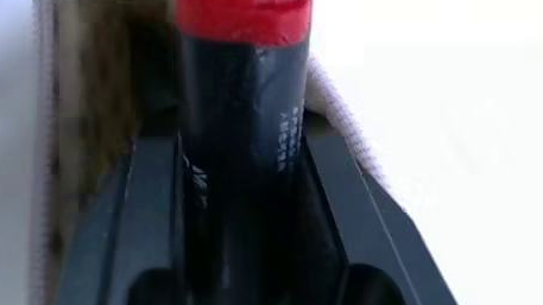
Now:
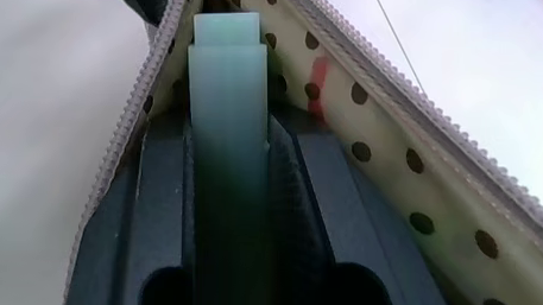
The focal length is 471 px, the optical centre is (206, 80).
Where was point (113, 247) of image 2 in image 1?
on the gripper
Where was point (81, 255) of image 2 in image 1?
on the gripper
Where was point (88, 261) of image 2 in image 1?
on the gripper
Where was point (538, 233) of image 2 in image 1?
on the gripper
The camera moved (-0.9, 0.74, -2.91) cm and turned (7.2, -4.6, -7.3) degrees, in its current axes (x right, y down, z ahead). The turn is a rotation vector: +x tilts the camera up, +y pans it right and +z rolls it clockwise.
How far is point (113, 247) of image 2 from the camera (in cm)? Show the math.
In image 1: it moves with the camera, so can't triangulate
Depth: about 6.1 cm
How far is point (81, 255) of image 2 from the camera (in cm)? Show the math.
In image 1: it moves with the camera, so can't triangulate
Depth: about 6.2 cm
